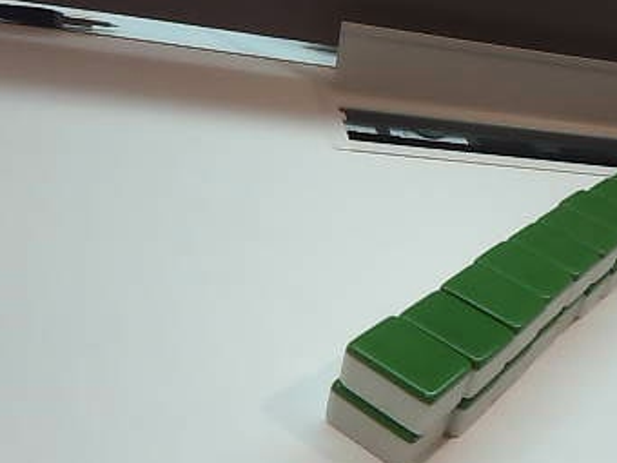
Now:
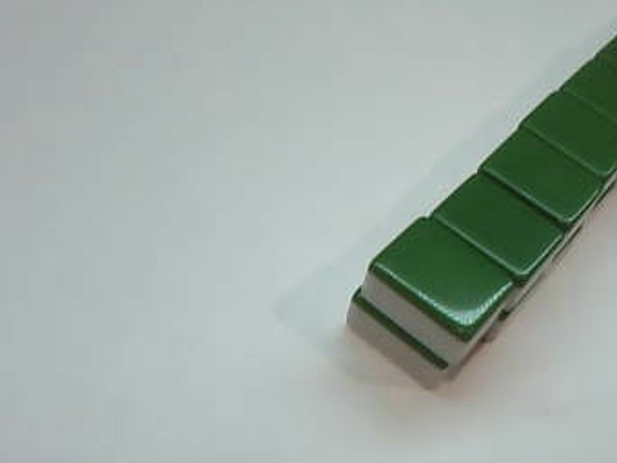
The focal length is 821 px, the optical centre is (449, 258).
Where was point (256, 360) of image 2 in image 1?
[244, 444]
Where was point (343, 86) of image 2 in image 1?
[328, 254]
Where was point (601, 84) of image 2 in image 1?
[542, 239]
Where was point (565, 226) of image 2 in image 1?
[515, 329]
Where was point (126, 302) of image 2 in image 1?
[132, 397]
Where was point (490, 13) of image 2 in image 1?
[452, 210]
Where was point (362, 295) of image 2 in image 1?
[338, 382]
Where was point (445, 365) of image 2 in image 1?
[414, 439]
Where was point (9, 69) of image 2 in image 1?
[49, 234]
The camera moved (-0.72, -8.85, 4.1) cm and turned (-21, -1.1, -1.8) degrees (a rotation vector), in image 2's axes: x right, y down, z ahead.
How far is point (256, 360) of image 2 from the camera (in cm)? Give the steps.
Match in image 1: (244, 444)
Lens distortion: small
Without the rotation = (244, 444) rotated by (21, 1.1, 1.8) degrees = (262, 133)
Parallax in y = 133 - 360 = -227 px
Pixels from centre = 133 - 258 = -125 px
Depth = (focal length · move down - pixels from centre · move ahead) / parallax = (821 · (-8.85) - (-125) · 4.1) / (-227) = (-7265.85 - (-512.5)) / (-227) = -6753.35 / (-227) = 29.8 cm
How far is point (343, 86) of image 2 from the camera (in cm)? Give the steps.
Match in image 1: (328, 254)
Lens distortion: small
Without the rotation = (328, 254) rotated by (21, 1.1, 1.8) degrees = (341, -65)
Parallax in y = -65 - 86 = -151 px
Pixels from centre = -65 - 258 = -323 px
Depth = (focal length · move down - pixels from centre · move ahead) / parallax = (821 · (-8.85) - (-323) · 4.1) / (-151) = (-7265.85 - (-1324.3)) / (-151) = -5941.55 / (-151) = 39.3 cm
